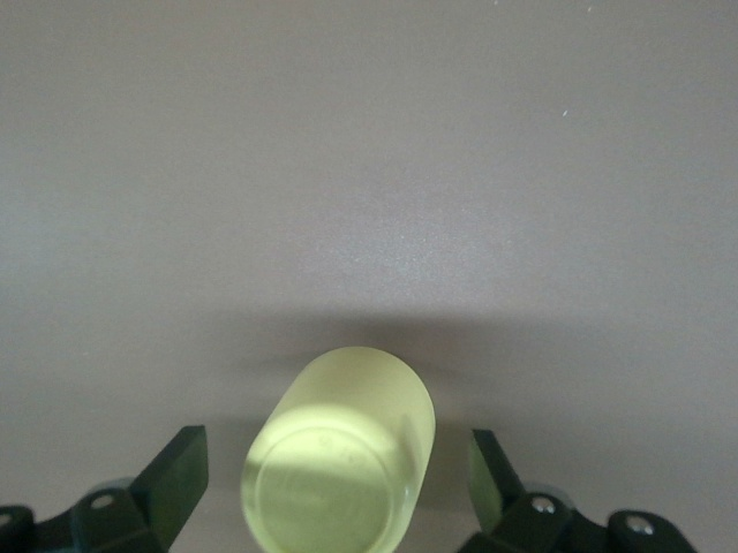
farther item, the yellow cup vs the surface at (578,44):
the surface at (578,44)
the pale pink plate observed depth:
not in view
